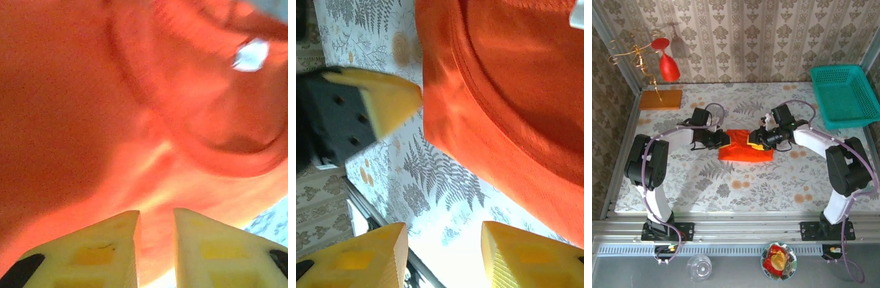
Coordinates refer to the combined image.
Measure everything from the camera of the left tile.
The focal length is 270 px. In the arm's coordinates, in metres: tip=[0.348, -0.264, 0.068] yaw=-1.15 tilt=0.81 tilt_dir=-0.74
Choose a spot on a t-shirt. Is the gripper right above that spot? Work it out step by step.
T-shirt: at (51, 94)
Where the gripper would land: (115, 201)
Error right in the picture ≈ -0.020 m
Error up in the picture ≈ 0.044 m
Picture right, in the arm's axes = (cos(yaw), sin(yaw)) = (cos(-1.15), sin(-1.15)) = (0.408, -0.913)
Picture up, in the arm's axes = (-sin(yaw), cos(yaw)) = (0.913, 0.408)
Move = error right · picture right + error up · picture up = -0.020 · (0.408, -0.913) + 0.044 · (0.913, 0.408) = (0.032, 0.036) m
Target = tip + move = (0.348, -0.264) + (0.032, 0.036) = (0.380, -0.228) m
Distance to move = √(0.032² + 0.036²) = 0.048 m
Lined up (within 0.02 m)? 0.048 ≥ 0.02, so no
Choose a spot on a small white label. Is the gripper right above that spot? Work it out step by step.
Small white label: at (251, 55)
Where the gripper would land: (115, 201)
Error right in the picture ≈ 0.093 m
Error up in the picture ≈ 0.063 m
Picture right, in the arm's axes = (cos(yaw), sin(yaw)) = (cos(-1.15), sin(-1.15)) = (0.408, -0.913)
Picture up, in the arm's axes = (-sin(yaw), cos(yaw)) = (0.913, 0.408)
Move = error right · picture right + error up · picture up = 0.093 · (0.408, -0.913) + 0.063 · (0.913, 0.408) = (0.095, -0.059) m
Target = tip + move = (0.348, -0.264) + (0.095, -0.059) = (0.443, -0.323) m
Distance to move = √(0.095² + (-0.059)²) = 0.112 m
Lined up (within 0.02 m)? 0.112 ≥ 0.02, so no
